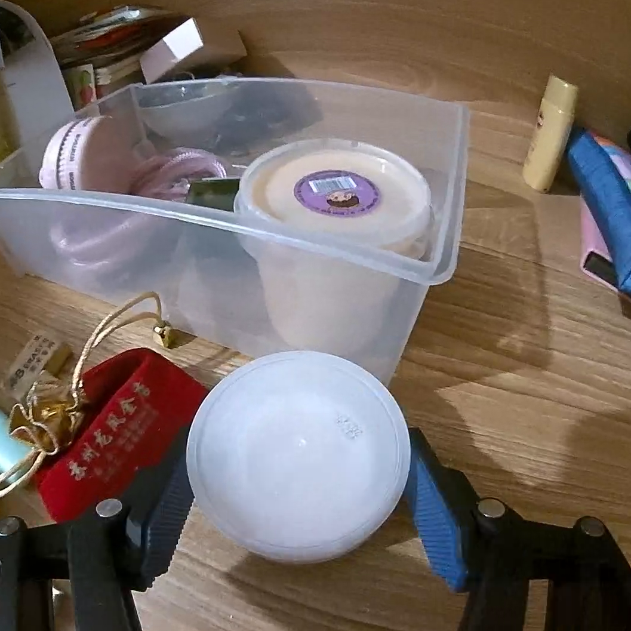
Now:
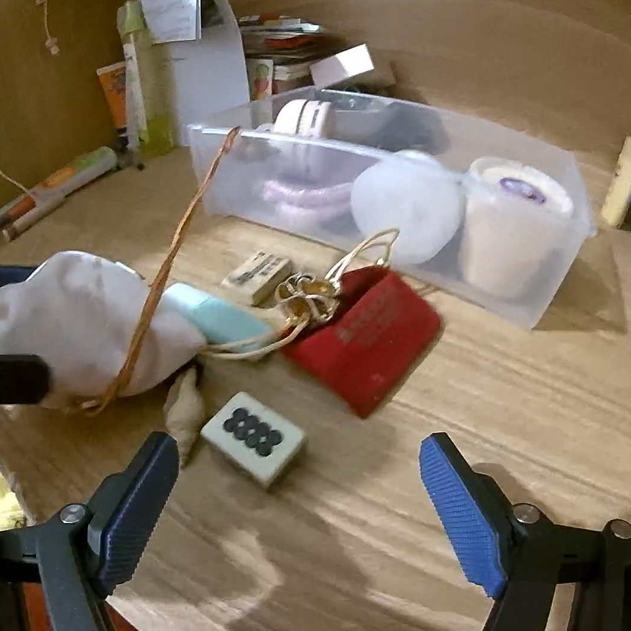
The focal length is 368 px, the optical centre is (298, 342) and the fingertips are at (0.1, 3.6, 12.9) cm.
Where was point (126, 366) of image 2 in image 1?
out of view
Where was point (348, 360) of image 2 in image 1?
[80, 502]
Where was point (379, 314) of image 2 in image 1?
[122, 431]
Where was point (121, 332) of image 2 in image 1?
out of view
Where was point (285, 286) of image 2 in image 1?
[20, 410]
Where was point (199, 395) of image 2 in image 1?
out of view
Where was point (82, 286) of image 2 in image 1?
out of view
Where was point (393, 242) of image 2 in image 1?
[161, 308]
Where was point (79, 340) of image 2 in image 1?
out of view
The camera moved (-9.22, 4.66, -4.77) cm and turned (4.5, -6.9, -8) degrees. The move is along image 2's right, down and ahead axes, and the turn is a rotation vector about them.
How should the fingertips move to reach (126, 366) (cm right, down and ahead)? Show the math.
Same point in image 1: out of view, so can't triangulate
Estimated depth ≈ 13.2 cm
Right of the camera ≈ -6.7 cm
Down from the camera ≈ 0.9 cm
Offset = (right, down, depth) - fingertips = (-6.7, 0.9, 13.2) - (0.1, 3.6, 12.9) = (-6.8, -2.7, 0.3) cm
Between the fingers? no
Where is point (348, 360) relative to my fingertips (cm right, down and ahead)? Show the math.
Same point in image 1: (80, 502)
Lens distortion: too large to triangulate
Estimated depth ≈ 15.7 cm
Right of the camera = (x - centre x) × depth / focal length = (348 - 298) × 15.7 / 368 = 2.1 cm
Down from the camera = (y - centre y) × depth / focal length = (360 - 342) × 15.7 / 368 = 0.8 cm
Offset = (right, down, depth) - fingertips = (2.1, 0.8, 15.7) - (0.1, 3.6, 12.9) = (2.0, -2.8, 2.8) cm
Between the fingers? no
